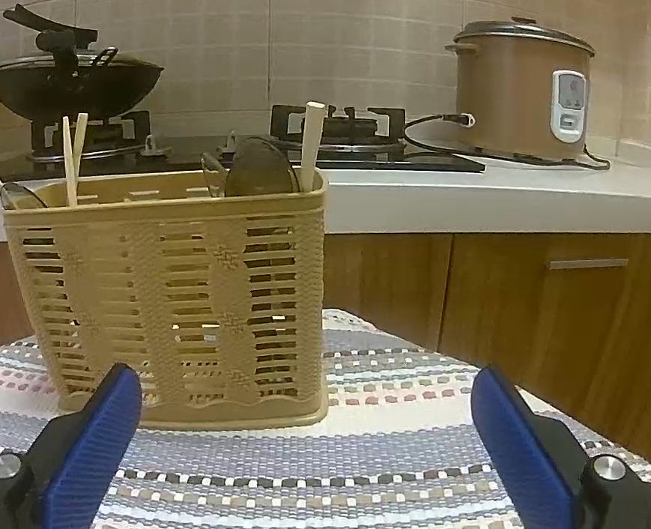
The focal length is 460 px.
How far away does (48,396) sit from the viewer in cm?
27.8

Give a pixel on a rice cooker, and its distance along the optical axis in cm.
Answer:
[526,88], 66.6 cm

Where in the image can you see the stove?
(192, 156)

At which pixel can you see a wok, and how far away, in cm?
(76,85), 53.5 cm

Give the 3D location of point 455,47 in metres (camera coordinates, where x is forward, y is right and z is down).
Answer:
(0.700, 0.223, -0.366)

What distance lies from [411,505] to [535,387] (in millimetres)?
459

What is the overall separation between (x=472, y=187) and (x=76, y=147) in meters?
0.363

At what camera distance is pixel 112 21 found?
0.826m

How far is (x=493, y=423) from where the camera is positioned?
97mm

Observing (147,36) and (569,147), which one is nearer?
(569,147)

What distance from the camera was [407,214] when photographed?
0.448 m

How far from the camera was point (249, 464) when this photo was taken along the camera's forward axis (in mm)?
237

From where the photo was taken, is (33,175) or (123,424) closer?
(123,424)

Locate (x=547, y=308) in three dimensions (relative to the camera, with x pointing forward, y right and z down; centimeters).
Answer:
(53.4, 28.1, 5.6)

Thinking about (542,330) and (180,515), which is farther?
(542,330)

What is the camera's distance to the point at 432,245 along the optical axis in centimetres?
47.2

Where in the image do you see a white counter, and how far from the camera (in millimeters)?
(462, 208), 454 millimeters

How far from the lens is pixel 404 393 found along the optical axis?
0.964 feet

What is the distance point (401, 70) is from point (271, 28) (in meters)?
0.302

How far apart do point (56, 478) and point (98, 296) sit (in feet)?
0.593

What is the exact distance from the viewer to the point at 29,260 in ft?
0.714
